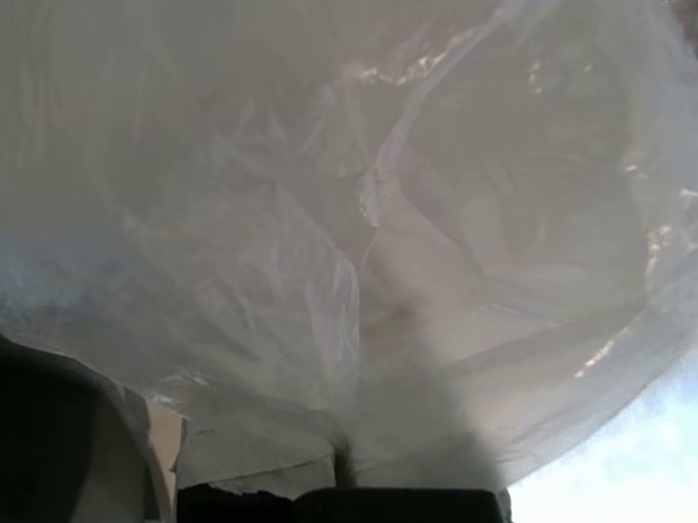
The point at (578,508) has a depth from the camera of 35.4in.
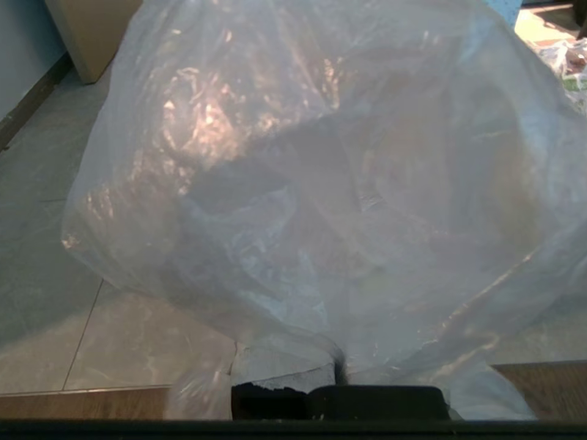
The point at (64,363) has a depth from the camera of 31.8in.
